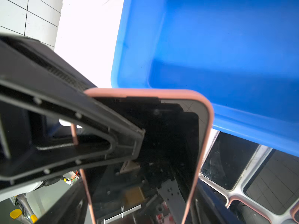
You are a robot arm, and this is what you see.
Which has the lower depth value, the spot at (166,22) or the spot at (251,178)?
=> the spot at (251,178)
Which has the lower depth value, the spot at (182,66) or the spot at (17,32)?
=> the spot at (182,66)
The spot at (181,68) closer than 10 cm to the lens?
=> no
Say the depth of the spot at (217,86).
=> 29.9 cm
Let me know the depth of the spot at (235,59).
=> 28.3 cm
